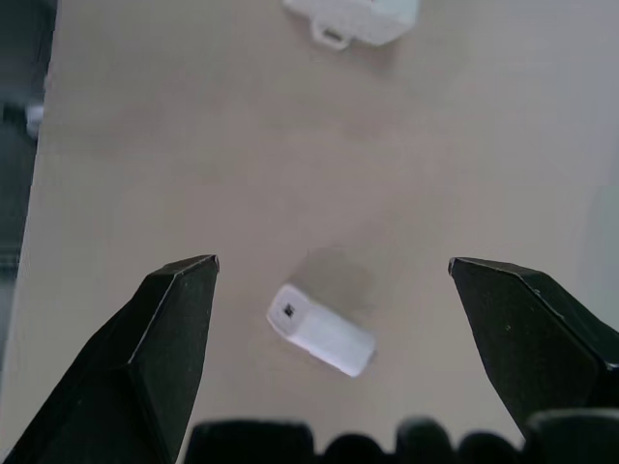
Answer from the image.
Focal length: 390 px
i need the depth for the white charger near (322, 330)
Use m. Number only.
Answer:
0.189
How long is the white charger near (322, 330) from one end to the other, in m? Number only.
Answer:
0.061
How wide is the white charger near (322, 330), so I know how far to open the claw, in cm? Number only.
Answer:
2.4
